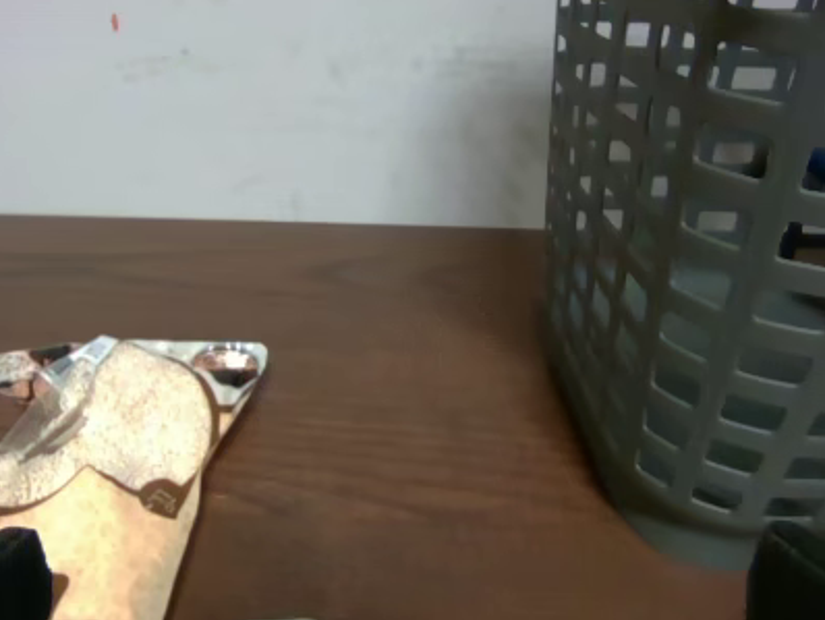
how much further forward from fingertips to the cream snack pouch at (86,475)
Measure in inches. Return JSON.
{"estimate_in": 7.0}
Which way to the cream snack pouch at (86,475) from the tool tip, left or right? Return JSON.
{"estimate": "left"}
